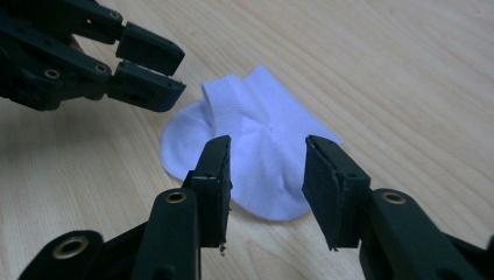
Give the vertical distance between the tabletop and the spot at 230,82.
about 3.2 centimeters
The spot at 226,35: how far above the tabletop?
about 0.0 centimeters
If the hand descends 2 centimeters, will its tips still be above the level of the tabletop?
yes
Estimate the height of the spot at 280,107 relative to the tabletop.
about 1.6 centimeters
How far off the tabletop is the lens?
about 14.8 centimeters
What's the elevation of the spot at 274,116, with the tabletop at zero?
about 1.6 centimeters
